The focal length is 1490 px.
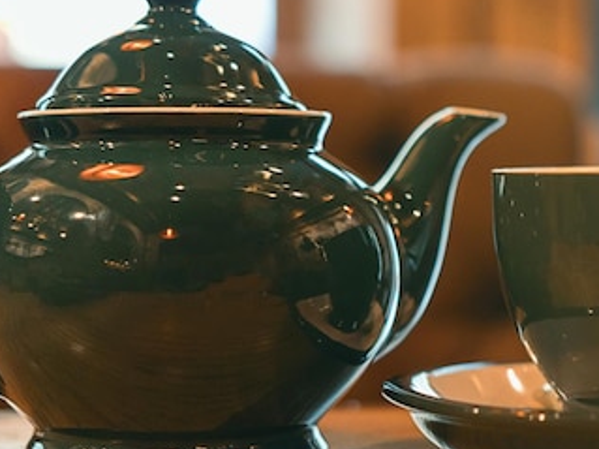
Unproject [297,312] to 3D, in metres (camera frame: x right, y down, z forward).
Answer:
(0.00, 0.03, 0.54)

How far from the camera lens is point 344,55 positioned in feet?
7.74

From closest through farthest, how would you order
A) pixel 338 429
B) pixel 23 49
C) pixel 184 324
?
pixel 184 324 → pixel 338 429 → pixel 23 49

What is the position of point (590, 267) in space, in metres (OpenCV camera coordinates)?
(0.10, 0.02, 0.53)

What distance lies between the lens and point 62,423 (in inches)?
22.0

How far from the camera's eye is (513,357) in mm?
1170

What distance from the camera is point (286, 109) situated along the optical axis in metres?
0.57

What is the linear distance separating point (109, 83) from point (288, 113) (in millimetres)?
69

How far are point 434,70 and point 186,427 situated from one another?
65cm

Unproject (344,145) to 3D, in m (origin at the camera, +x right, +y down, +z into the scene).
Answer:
(0.03, -0.06, 1.11)

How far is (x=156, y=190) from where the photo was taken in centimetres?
53

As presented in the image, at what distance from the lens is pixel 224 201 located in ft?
1.74

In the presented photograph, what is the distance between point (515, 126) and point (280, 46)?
1.43m

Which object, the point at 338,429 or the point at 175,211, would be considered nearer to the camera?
the point at 175,211

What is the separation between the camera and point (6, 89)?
41.7 inches

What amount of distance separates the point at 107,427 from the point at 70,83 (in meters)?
0.13

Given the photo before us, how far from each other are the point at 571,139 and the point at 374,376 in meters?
0.24

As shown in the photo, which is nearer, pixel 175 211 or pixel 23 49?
pixel 175 211

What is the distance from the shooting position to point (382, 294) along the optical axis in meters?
0.57

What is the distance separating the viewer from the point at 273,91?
1.91ft

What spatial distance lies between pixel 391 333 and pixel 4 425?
0.70ft

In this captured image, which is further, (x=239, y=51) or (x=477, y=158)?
(x=477, y=158)

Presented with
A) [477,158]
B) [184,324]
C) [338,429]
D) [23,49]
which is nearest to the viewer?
[184,324]
